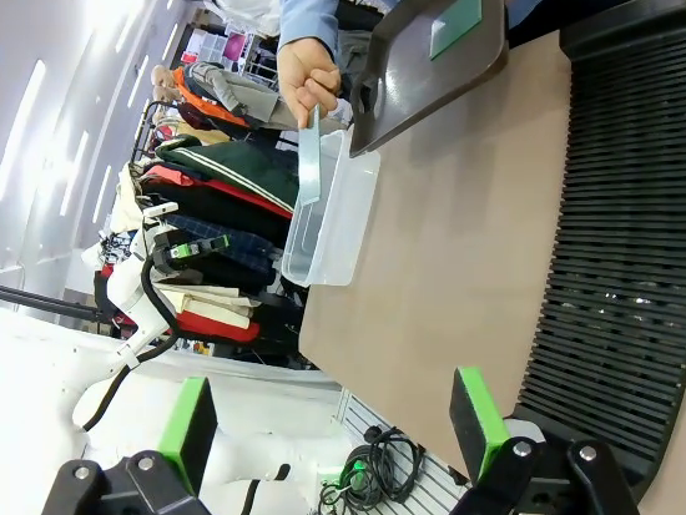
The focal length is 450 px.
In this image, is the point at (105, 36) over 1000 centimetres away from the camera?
No.
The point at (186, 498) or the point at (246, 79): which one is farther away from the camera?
The point at (246, 79).
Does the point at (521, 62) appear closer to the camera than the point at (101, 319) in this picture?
Yes.
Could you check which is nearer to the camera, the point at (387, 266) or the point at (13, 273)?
The point at (387, 266).
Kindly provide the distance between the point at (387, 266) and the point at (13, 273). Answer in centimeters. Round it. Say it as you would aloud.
Four hundred one centimetres.
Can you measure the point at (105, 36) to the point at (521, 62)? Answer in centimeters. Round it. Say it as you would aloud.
Five hundred fifty-three centimetres.
